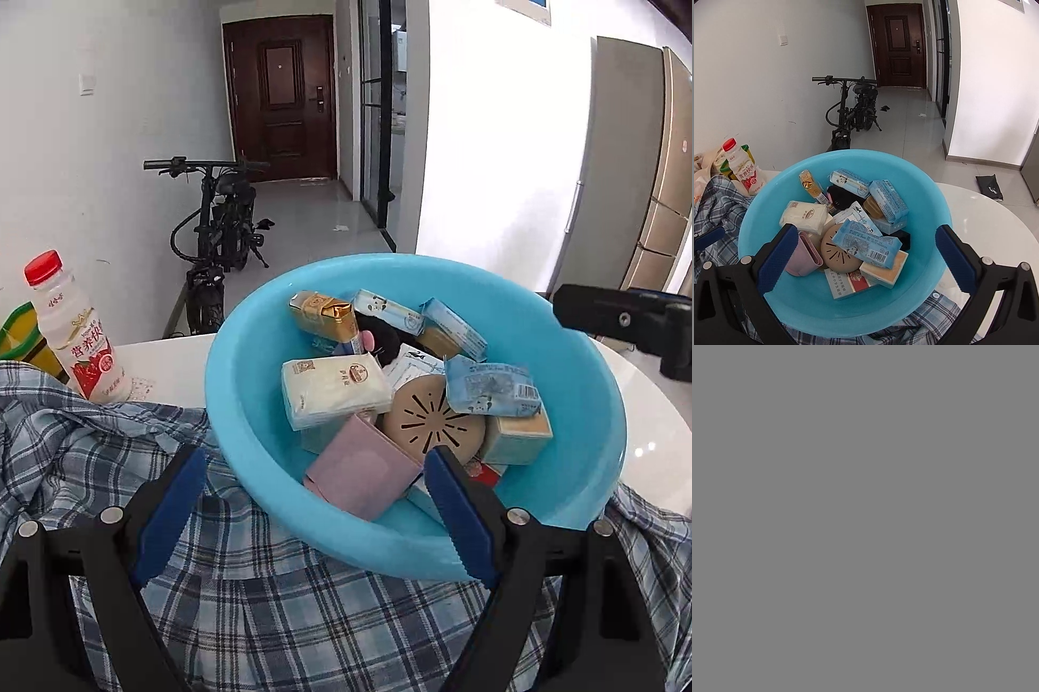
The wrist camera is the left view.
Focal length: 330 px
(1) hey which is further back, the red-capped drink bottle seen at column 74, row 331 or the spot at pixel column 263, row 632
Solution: The red-capped drink bottle seen at column 74, row 331.
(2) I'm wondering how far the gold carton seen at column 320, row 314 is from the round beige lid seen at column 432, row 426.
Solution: 12.0 cm.
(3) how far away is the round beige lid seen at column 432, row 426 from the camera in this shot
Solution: 23.5 cm.
